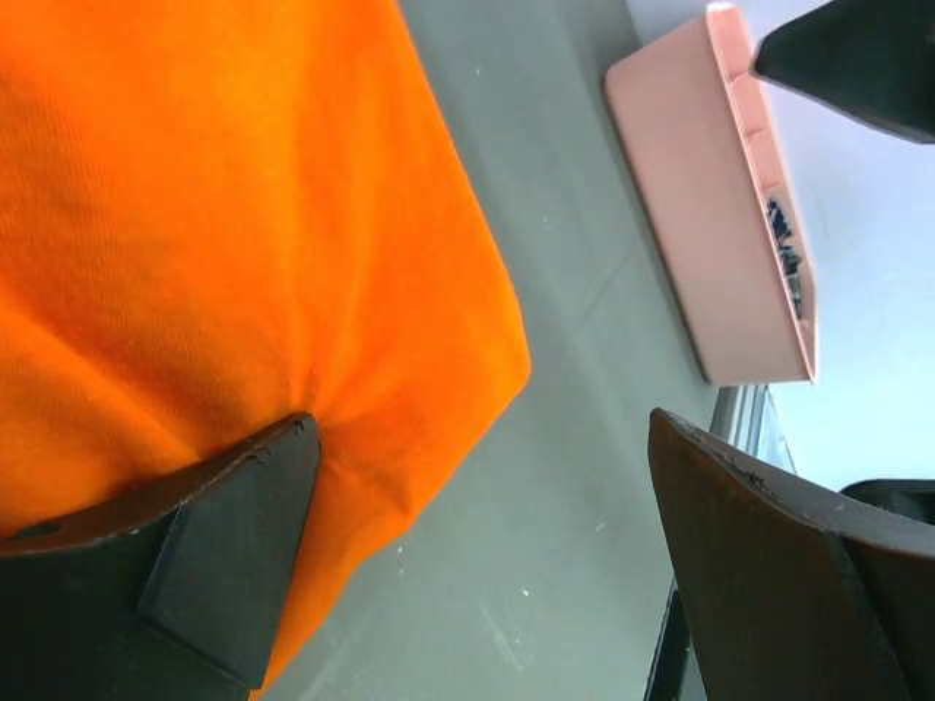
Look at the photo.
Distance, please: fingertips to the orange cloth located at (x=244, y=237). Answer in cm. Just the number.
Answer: 7.2
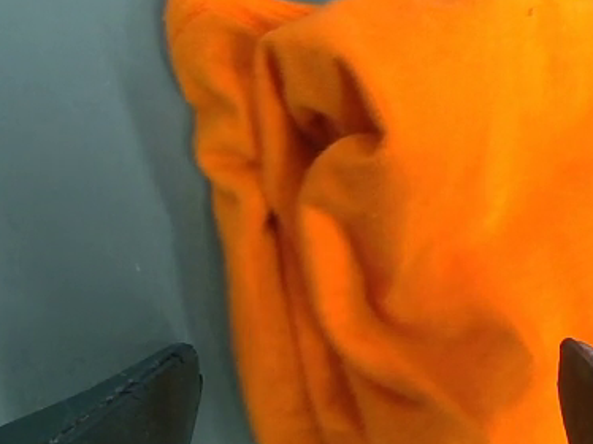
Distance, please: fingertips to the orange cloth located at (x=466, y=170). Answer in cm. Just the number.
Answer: 4.9
